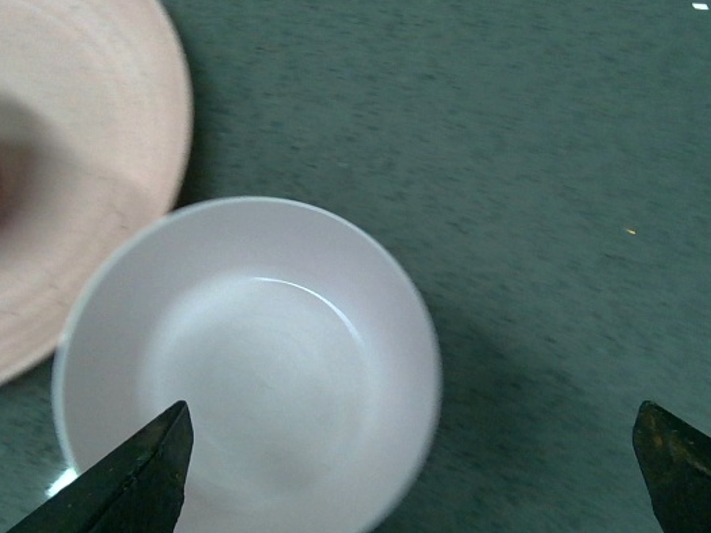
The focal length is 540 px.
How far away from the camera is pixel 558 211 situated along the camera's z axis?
0.255 metres

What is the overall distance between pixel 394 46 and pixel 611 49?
0.383 feet

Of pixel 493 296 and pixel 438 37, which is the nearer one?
pixel 493 296

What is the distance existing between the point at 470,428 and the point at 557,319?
6.3 centimetres

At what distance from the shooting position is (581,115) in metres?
0.273

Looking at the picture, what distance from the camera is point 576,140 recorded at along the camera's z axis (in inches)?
10.57

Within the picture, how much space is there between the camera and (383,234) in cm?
24.2

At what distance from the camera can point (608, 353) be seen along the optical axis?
0.774 ft

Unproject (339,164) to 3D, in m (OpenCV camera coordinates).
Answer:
(-0.007, -0.047, 0.250)

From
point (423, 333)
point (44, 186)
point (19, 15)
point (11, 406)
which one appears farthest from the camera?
point (19, 15)

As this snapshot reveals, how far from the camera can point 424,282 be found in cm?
23.7

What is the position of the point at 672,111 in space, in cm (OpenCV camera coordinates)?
(16.4, -8.0, 28.0)

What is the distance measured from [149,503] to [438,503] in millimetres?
154

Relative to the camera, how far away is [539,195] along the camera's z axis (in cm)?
25.7

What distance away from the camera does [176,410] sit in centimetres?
9.5

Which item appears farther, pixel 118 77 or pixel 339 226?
pixel 118 77

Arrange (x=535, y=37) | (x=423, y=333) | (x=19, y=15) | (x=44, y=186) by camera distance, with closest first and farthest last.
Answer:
(x=423, y=333) < (x=44, y=186) < (x=19, y=15) < (x=535, y=37)

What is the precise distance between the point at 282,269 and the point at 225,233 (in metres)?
0.028

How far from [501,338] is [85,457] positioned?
16.5cm

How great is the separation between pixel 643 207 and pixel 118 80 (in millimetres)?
254

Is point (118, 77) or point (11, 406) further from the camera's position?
point (118, 77)

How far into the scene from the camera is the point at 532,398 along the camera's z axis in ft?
0.741

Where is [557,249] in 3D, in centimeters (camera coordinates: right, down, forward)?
(9.3, -0.8, 24.9)
